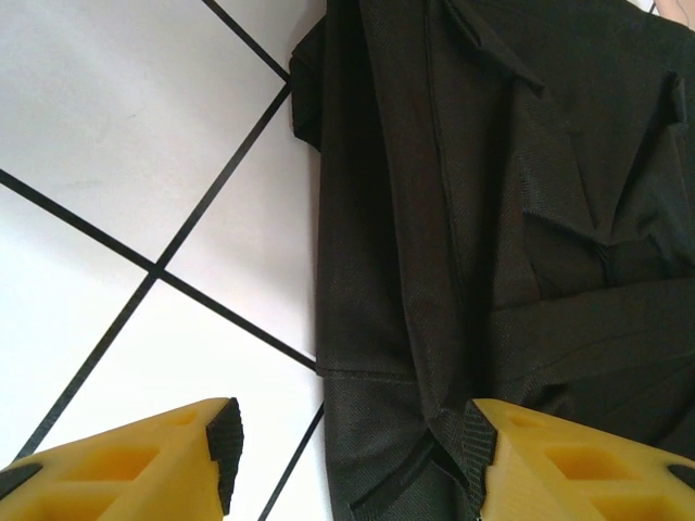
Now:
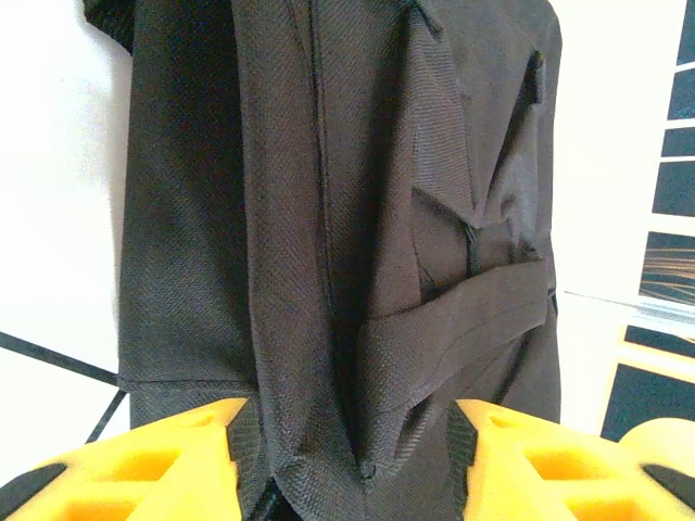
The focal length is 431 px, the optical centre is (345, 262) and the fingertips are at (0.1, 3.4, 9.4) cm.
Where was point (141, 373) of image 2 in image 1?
[331, 364]
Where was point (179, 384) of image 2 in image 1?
[357, 374]
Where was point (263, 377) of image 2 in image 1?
[415, 352]
